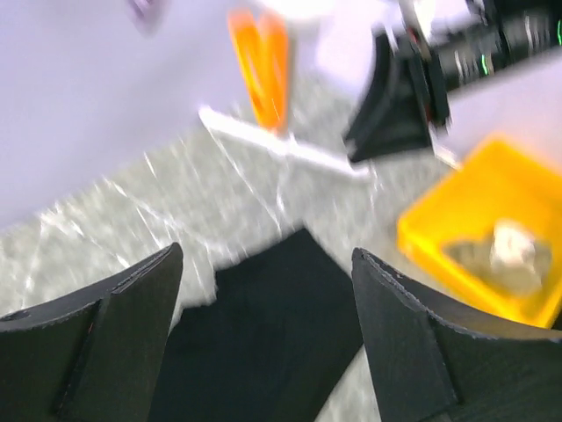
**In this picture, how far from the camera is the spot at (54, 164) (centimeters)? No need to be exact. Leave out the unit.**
57

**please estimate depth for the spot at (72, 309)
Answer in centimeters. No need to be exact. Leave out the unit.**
8

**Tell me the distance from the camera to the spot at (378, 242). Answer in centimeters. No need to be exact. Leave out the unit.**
61

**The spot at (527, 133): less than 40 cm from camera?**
No.

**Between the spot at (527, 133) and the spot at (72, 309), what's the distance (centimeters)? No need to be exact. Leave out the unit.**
84

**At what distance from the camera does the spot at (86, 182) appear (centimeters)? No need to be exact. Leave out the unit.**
63

